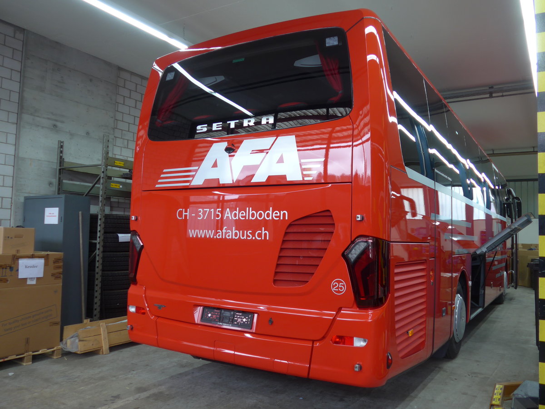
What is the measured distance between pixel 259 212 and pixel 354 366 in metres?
1.15

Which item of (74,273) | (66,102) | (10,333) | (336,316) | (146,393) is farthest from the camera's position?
(66,102)

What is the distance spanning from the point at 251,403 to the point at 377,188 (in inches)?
79.5

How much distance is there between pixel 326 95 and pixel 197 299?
1.73 meters

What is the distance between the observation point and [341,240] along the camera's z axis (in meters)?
2.56

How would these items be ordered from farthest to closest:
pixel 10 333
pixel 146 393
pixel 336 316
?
pixel 10 333, pixel 146 393, pixel 336 316

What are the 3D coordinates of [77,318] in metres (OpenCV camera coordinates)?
(-2.51, 1.46, 5.32)

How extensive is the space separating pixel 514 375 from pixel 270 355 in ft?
9.83

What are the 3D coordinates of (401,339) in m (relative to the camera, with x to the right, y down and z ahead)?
(0.87, 0.91, 2.80)

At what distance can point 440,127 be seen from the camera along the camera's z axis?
165 inches

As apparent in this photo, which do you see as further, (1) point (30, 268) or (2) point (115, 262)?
(2) point (115, 262)

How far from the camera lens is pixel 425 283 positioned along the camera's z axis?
333 cm

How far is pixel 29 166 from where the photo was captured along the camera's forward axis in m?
6.18

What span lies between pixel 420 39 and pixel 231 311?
606cm

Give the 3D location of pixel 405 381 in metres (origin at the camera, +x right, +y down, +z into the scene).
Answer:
(1.27, 1.68, 3.94)

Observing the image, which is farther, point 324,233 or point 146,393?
point 146,393

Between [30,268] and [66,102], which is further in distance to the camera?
[66,102]

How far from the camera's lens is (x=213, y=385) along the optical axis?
371cm

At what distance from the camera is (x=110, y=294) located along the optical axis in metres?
5.75

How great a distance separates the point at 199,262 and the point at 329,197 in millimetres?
1135

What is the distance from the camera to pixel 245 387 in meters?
3.65

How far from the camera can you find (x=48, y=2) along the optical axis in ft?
18.4

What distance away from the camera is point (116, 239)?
590 centimetres
